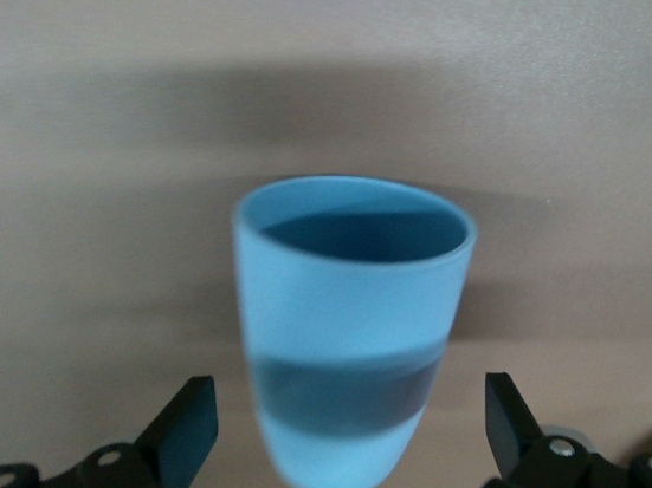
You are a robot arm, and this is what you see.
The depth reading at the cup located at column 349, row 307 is 13.1cm.
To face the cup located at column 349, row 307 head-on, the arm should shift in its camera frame up.
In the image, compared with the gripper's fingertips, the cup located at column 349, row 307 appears higher.
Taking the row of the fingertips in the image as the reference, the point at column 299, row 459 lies below it.
